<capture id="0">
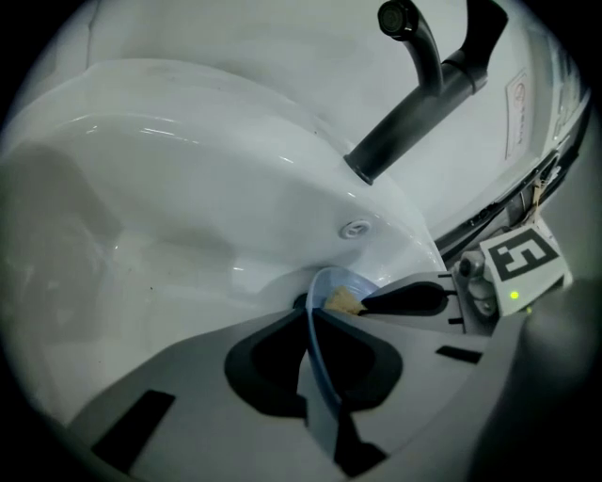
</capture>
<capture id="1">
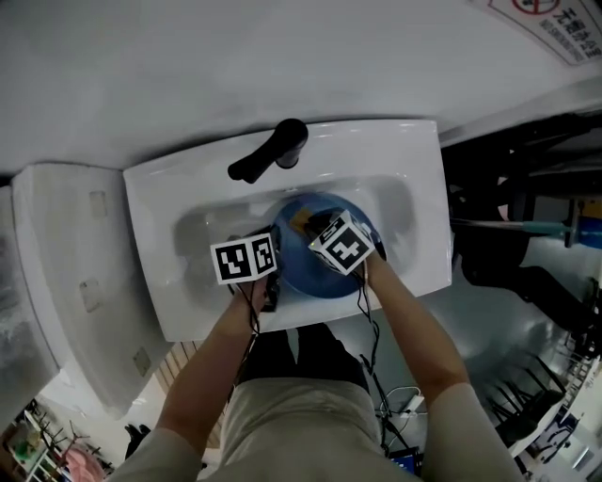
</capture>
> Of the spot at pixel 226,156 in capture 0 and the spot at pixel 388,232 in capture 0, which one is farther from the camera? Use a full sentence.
Between the spot at pixel 388,232 in capture 0 and the spot at pixel 226,156 in capture 0, the one lying at greater depth is the spot at pixel 388,232 in capture 0.
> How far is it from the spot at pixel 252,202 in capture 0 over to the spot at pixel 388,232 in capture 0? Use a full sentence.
As the crow flies, the spot at pixel 252,202 in capture 0 to the spot at pixel 388,232 in capture 0 is 6.2 inches.
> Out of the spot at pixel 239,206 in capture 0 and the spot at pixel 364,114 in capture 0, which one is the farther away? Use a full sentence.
Between the spot at pixel 364,114 in capture 0 and the spot at pixel 239,206 in capture 0, the one that lies farther from the camera is the spot at pixel 364,114 in capture 0.
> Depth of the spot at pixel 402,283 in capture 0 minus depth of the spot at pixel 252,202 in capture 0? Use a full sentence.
The distance from the camera to the spot at pixel 402,283 in capture 0 exceeds that to the spot at pixel 252,202 in capture 0 by 2.2 inches.
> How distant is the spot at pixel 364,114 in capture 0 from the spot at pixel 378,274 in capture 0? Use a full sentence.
Measured point to point, the spot at pixel 378,274 in capture 0 and the spot at pixel 364,114 in capture 0 are 10.6 inches apart.
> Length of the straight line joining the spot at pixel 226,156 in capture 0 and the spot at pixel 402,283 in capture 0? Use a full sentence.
The vector from the spot at pixel 226,156 in capture 0 to the spot at pixel 402,283 in capture 0 has a length of 8.1 inches.
